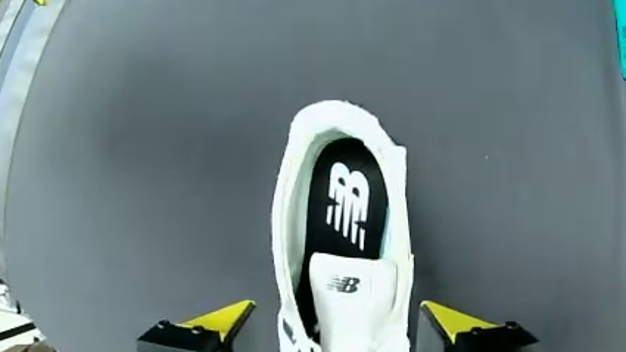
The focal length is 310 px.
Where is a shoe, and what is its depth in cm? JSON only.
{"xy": [340, 245], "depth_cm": 21.4}
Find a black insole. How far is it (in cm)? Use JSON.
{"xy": [348, 198], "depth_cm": 21.1}
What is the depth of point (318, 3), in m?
0.27
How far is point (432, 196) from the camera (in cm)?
25.5
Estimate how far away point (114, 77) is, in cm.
29.7
